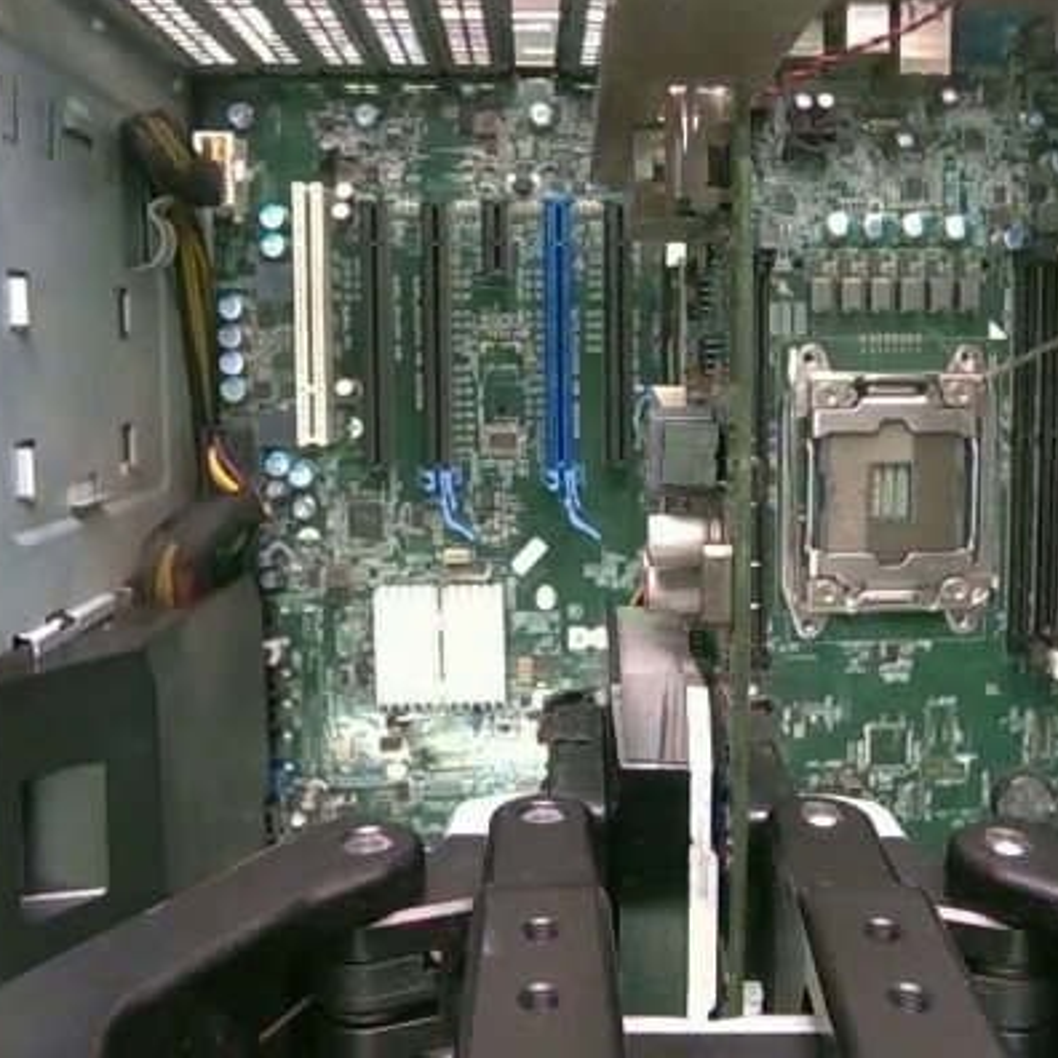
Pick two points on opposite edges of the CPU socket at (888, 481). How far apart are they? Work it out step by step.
Real size: about 8.3 cm
Edge pixels: (888, 375), (888, 610)
Size in pixels = 610 - 375 = 235 px
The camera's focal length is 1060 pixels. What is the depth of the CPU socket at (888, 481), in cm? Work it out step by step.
Distance from the camera = focal length * real size / size in pixels = 1060 * 8.3 / 235 = 37.4 cm
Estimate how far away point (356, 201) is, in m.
0.352
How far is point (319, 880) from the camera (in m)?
0.094
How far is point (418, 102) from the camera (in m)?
0.355
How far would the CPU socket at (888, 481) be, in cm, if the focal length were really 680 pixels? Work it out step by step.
Distance from the camera = focal length * real size / size in pixels = 680 * 8.3 / 235 = 24.0 cm
